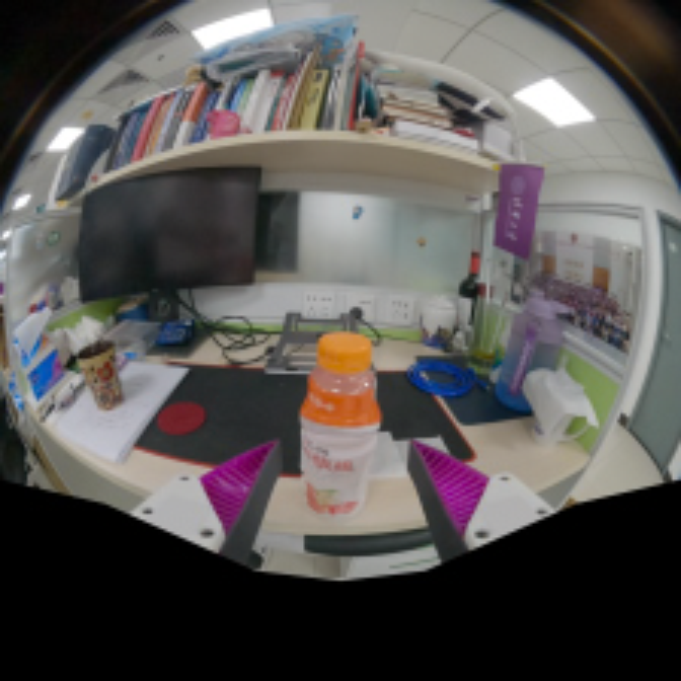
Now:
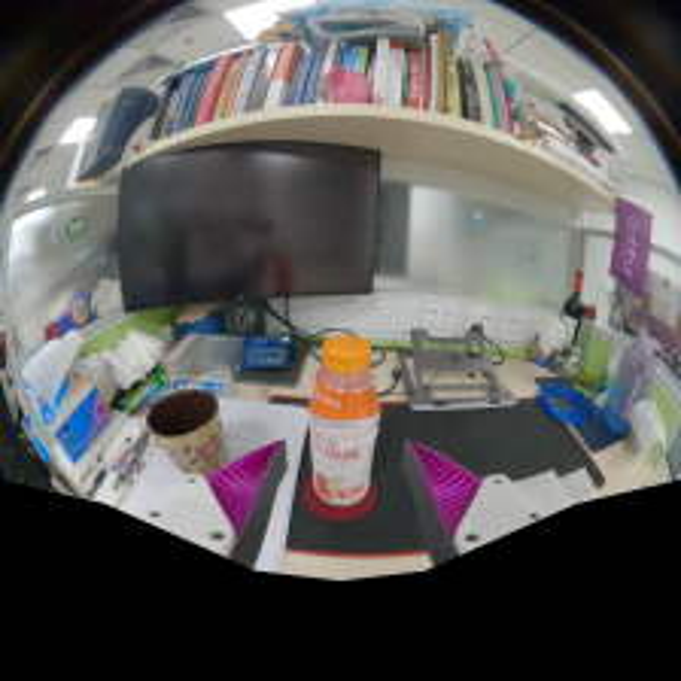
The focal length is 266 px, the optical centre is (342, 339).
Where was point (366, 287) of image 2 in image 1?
[248, 278]
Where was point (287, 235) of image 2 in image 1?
[187, 241]
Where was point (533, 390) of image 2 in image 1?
[407, 365]
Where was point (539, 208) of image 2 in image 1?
[428, 196]
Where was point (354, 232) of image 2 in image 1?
[237, 235]
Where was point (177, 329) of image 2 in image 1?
[117, 317]
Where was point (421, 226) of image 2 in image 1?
[301, 225]
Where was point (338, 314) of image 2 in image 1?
[234, 304]
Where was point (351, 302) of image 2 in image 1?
[243, 293]
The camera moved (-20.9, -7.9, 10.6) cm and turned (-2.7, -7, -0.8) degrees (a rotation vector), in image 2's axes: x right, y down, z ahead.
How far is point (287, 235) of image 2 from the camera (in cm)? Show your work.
Same point in image 1: (187, 241)
Lens distortion: too large to triangulate
Depth by eye ≈ 47.3 cm
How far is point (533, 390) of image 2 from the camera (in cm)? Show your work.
Same point in image 1: (407, 365)
Lens distortion: too large to triangulate
Depth by eye ≈ 48.1 cm
